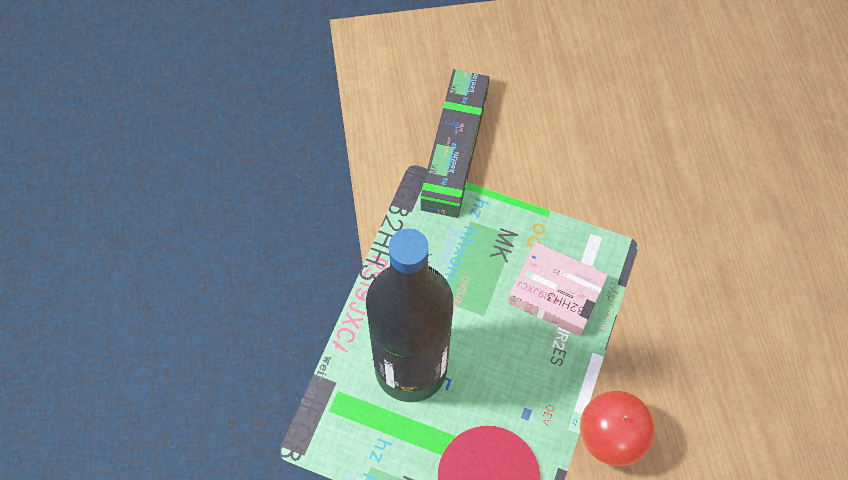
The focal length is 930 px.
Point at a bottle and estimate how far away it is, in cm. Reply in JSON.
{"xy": [410, 320], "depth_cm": 76.5}
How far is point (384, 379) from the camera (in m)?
0.91
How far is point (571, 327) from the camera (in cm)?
97.2
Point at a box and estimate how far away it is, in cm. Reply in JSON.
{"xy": [454, 144], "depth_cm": 104.0}
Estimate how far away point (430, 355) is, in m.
0.83
